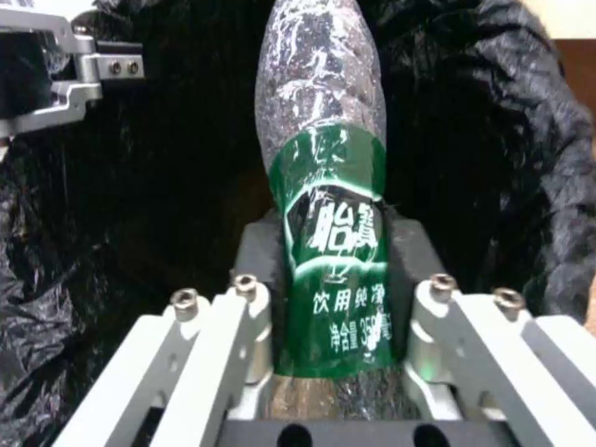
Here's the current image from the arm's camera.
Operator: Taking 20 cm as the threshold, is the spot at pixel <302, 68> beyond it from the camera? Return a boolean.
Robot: False
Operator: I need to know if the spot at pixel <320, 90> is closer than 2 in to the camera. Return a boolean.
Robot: False
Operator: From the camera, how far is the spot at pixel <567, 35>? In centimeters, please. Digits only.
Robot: 76.7
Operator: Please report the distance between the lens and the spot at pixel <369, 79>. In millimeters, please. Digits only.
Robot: 122
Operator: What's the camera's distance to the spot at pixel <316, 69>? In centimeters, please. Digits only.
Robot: 11.6
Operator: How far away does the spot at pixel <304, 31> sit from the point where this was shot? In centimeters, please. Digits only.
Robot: 12.1
